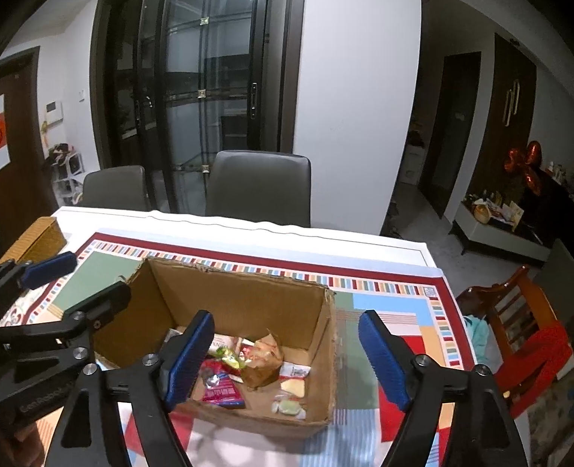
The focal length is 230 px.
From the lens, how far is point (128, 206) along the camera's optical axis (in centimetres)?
69.7

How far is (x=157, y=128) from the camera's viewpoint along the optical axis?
1278mm

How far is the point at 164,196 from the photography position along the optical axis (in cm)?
166.6

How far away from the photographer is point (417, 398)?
0.174ft

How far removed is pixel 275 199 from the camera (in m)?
0.806

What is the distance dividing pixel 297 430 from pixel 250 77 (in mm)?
1403

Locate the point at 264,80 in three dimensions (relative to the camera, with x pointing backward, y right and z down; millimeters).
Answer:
(-1076, -123, -851)

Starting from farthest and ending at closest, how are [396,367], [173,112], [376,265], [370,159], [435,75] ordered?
1. [435,75]
2. [173,112]
3. [370,159]
4. [376,265]
5. [396,367]

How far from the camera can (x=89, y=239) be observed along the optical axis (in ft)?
1.663

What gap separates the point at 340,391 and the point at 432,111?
3528mm

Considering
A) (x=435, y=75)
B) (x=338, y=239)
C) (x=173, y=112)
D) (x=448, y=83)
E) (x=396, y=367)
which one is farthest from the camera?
(x=435, y=75)

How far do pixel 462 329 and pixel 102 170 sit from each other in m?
1.225

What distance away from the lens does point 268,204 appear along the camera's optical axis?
81.3 cm

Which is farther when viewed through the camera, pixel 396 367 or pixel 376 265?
pixel 376 265

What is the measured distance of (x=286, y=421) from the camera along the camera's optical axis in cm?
12.1

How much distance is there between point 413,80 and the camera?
85.1 centimetres

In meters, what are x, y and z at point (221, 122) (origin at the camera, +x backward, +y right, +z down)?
(-1.261, -0.398, -0.683)

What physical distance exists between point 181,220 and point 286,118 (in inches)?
31.63

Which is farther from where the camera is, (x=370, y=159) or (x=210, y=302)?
(x=370, y=159)

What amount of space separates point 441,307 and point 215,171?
827mm

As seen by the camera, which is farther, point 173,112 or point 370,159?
point 173,112

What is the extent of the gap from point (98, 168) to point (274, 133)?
1.488m

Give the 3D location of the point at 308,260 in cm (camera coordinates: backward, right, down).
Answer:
(-50.1, 4.6, 5.8)
